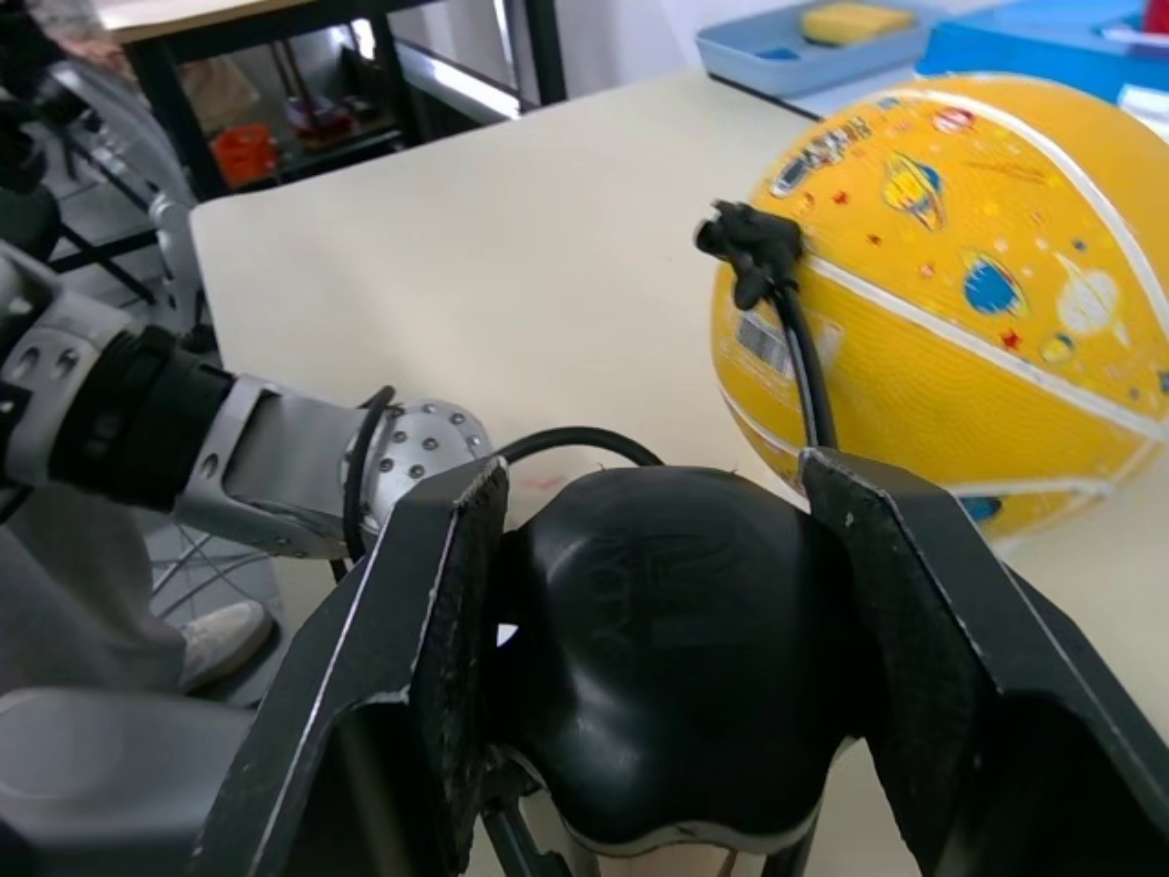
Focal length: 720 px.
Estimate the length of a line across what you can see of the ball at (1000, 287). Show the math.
True size: about 14.8 cm
Opposite edges: (926, 82), (1081, 507)
Apparent size = sqrt((1081 - 926)^2 + (507 - 82)^2) = 452 px
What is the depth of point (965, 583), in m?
0.064
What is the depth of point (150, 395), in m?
0.244
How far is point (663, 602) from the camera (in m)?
0.074
